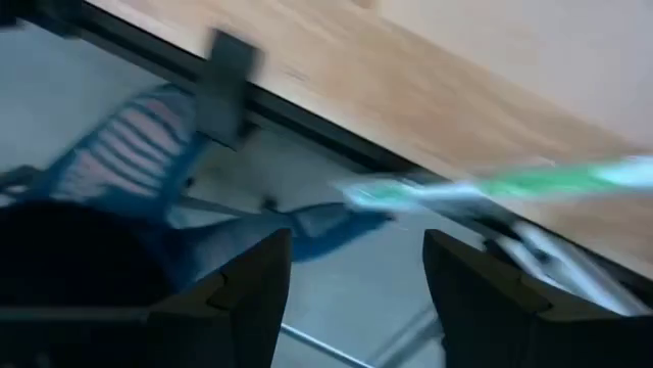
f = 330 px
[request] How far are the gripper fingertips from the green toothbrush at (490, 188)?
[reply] 9.0 centimeters away.
